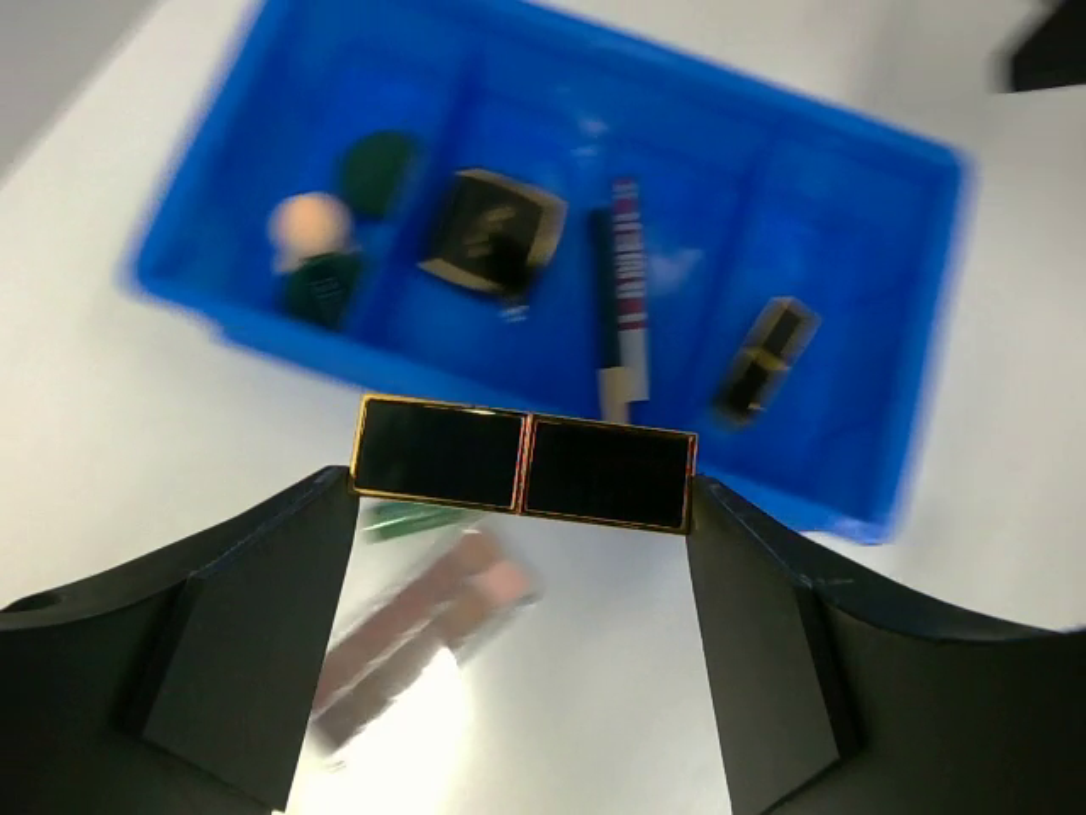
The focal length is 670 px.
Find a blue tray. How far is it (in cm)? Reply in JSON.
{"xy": [778, 194], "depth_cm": 38.3}
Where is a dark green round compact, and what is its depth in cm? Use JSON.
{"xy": [375, 168], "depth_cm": 37.3}
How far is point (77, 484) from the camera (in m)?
0.34
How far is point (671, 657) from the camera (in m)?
0.34
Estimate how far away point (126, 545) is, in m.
0.34
